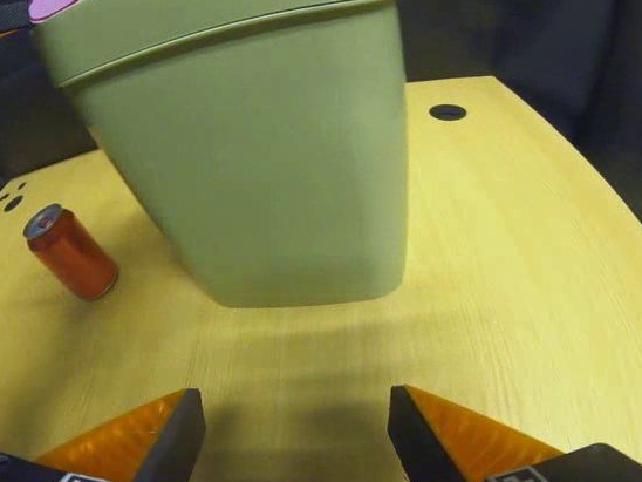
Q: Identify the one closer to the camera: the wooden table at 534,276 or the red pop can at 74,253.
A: The wooden table is closer.
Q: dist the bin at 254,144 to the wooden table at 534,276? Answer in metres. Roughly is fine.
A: It comes to 0.25 metres.
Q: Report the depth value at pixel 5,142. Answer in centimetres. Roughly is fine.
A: Estimated at 59 centimetres.
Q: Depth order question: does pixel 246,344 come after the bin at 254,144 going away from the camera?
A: yes
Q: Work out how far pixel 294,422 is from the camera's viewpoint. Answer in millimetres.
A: 233 millimetres.
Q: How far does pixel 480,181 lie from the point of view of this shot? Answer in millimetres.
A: Around 372 millimetres.
